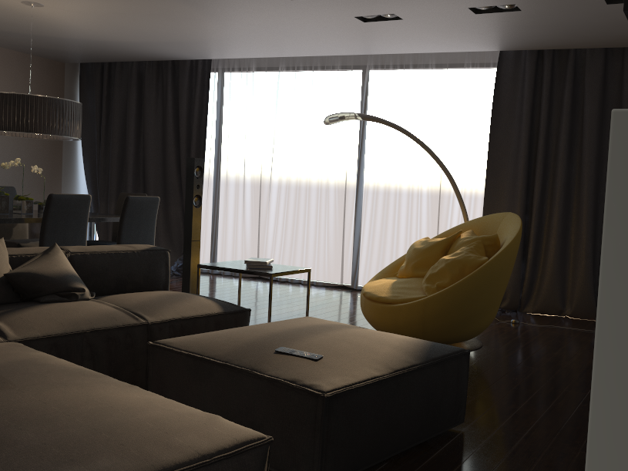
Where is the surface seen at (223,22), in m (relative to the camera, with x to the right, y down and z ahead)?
(-0.78, -1.85, 5.99)

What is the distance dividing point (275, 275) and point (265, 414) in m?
1.77

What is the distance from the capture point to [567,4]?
464cm

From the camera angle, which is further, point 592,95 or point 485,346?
point 592,95

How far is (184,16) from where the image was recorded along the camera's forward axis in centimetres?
588

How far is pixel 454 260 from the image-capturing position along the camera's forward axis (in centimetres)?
457

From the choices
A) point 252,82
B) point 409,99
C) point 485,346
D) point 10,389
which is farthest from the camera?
point 252,82

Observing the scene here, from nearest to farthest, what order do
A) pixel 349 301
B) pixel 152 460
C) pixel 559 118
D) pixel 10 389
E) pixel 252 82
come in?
pixel 152 460
pixel 10 389
pixel 559 118
pixel 349 301
pixel 252 82

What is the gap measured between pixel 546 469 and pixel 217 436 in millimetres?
1511

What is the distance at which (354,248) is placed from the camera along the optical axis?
754cm

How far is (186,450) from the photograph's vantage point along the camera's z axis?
1799 mm

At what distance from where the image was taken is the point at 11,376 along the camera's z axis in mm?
2304

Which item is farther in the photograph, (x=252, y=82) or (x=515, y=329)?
(x=252, y=82)

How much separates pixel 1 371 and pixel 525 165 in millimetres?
5094

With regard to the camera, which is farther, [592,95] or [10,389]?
[592,95]

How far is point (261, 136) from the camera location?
803cm

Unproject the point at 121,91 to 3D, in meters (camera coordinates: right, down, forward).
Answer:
(-2.38, -1.80, 8.69)

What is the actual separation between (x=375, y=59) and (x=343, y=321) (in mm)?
3151

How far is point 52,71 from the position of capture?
8.61 m

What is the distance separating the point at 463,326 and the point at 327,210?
341cm

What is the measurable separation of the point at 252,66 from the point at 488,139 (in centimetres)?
308

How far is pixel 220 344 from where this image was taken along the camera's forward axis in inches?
116

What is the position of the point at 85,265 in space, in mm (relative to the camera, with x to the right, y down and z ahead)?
(-1318, 174, 4065)
